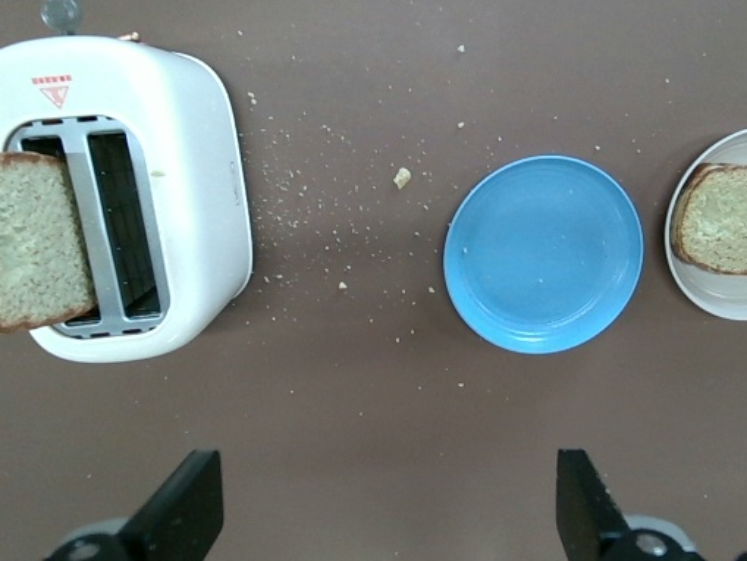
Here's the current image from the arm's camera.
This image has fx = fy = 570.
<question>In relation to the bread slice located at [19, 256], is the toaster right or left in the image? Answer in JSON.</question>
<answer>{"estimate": "right"}</answer>
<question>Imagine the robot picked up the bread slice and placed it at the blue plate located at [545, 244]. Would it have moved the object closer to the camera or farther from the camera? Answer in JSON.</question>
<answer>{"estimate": "farther"}</answer>
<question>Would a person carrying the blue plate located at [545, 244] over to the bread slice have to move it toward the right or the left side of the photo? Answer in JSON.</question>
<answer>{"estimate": "left"}</answer>
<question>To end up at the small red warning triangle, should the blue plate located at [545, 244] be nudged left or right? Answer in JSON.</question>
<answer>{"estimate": "left"}</answer>
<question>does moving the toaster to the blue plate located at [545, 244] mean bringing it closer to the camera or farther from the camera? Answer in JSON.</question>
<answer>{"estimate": "farther"}</answer>
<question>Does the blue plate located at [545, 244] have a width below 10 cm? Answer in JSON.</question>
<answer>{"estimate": false}</answer>
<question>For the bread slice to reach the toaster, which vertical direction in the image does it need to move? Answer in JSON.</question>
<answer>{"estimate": "up"}</answer>
